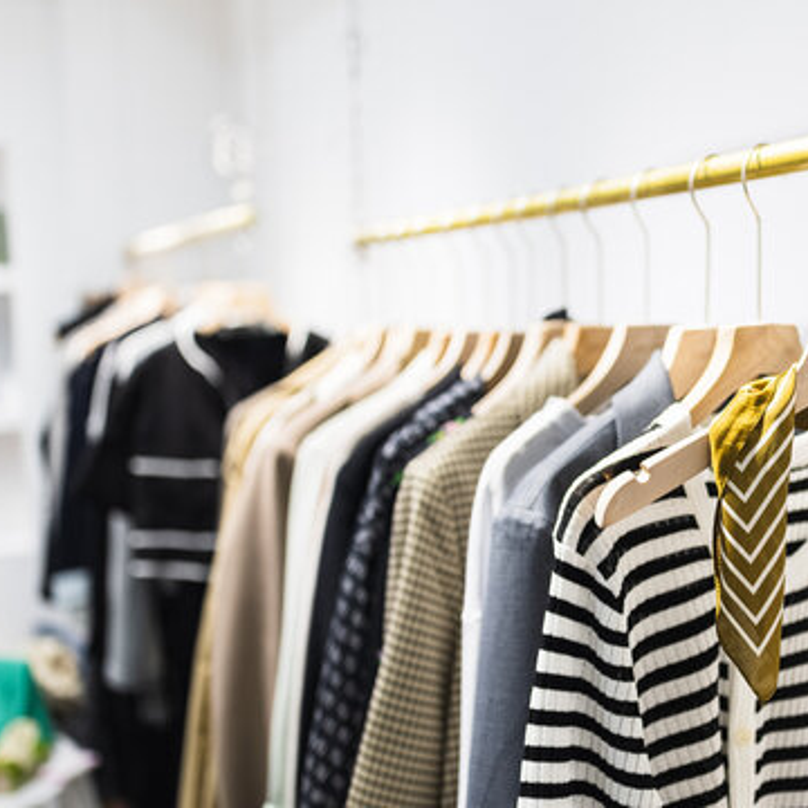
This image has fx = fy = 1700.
The camera's distance to the gray garment at (131, 627) comes out to 2.93 metres.
